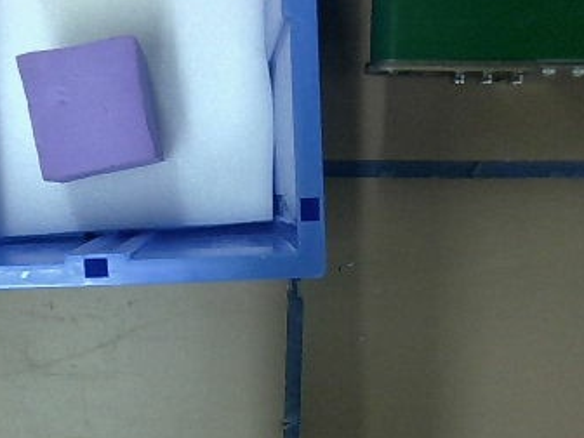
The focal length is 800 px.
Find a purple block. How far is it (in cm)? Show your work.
Location: (92, 113)
Edge pixels: (78, 46), (104, 172)
Apparent size = sqrt((104 - 78)**2 + (172 - 46)**2) = 129 px
Real size ~ 6.5 cm
Depth = focal length * real size / apparent size = 800 * 6.5 / 129 = 40.3 cm
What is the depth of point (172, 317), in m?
0.517
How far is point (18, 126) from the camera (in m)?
0.461
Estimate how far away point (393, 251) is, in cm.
50.0
